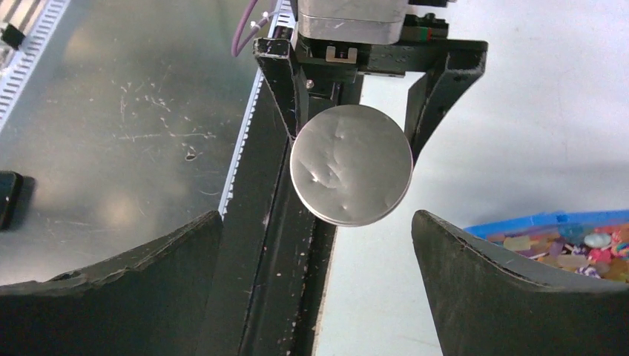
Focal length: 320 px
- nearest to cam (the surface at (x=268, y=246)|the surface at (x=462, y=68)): the surface at (x=462, y=68)
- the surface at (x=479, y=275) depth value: 9cm
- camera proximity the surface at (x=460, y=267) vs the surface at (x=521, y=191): the surface at (x=460, y=267)
